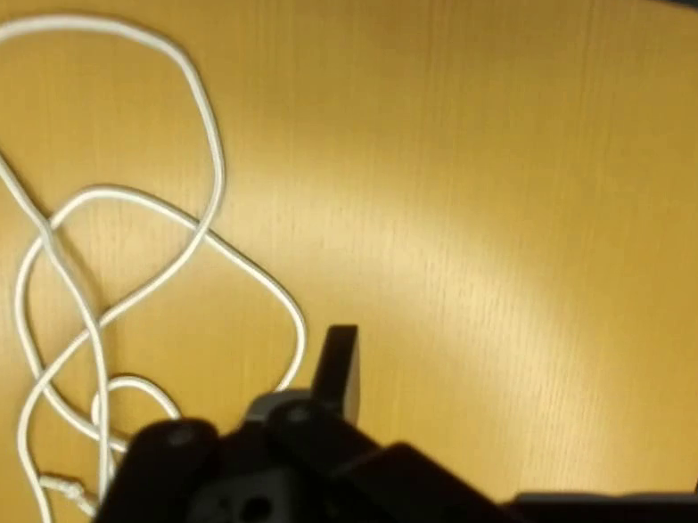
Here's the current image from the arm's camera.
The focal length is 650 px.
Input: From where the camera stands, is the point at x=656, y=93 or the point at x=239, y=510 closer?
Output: the point at x=239, y=510
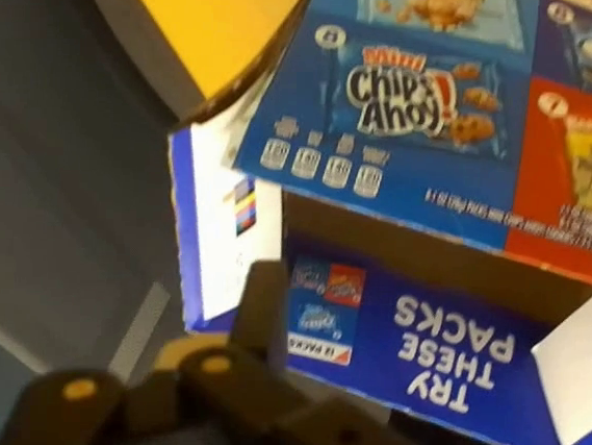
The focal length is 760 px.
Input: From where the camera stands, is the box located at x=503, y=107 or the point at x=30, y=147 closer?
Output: the box located at x=503, y=107
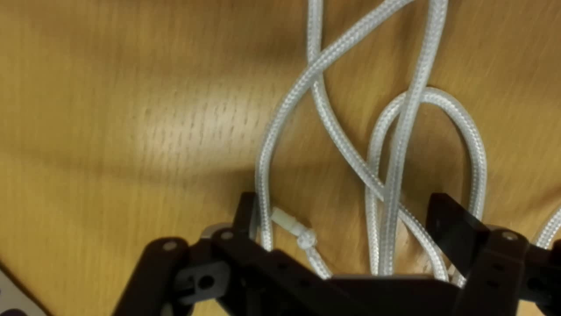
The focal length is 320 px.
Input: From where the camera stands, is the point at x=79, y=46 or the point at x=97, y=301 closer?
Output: the point at x=79, y=46
